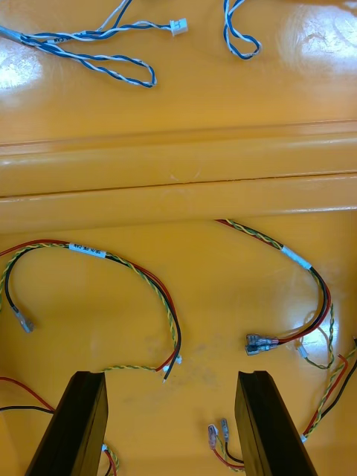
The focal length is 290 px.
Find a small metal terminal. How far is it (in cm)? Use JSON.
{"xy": [26, 324], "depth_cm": 19.9}
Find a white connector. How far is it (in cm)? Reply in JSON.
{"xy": [176, 27], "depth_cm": 14.5}
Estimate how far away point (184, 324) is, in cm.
20.7
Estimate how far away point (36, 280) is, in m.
0.19
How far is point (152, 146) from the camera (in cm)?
10.9
